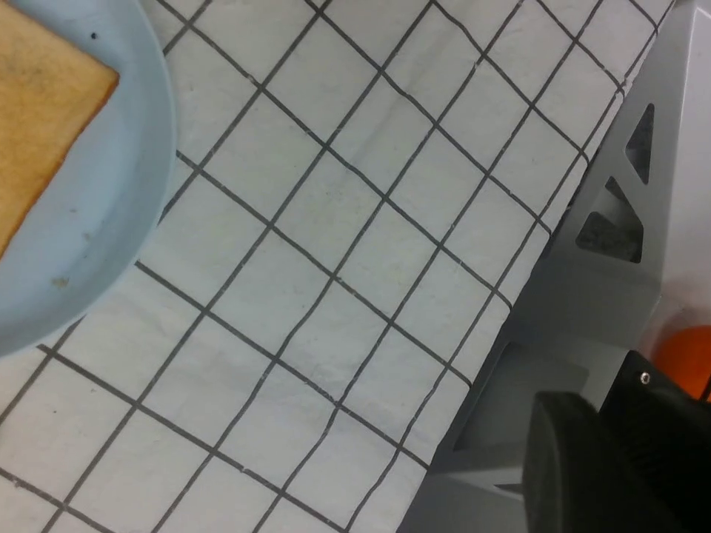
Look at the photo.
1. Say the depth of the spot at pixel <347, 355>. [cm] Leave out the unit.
32.8
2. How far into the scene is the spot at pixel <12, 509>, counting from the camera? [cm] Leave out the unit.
26.8
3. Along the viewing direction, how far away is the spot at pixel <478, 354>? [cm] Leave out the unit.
35.9
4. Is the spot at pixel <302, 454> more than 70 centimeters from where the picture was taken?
No
